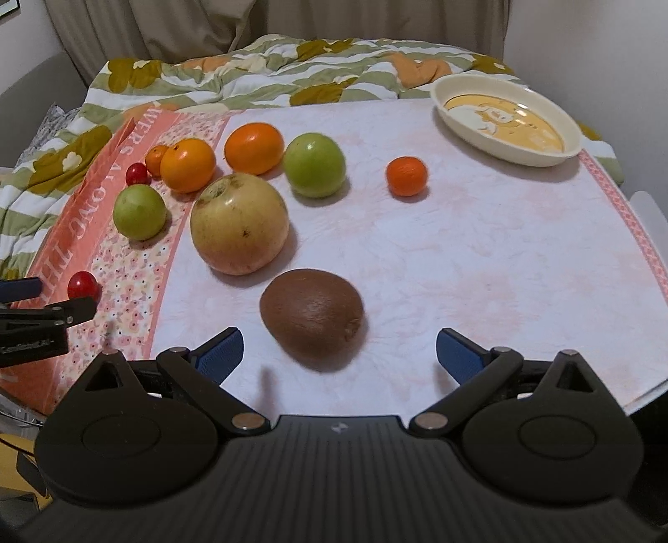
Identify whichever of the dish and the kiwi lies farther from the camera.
dish

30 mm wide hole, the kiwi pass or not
No.

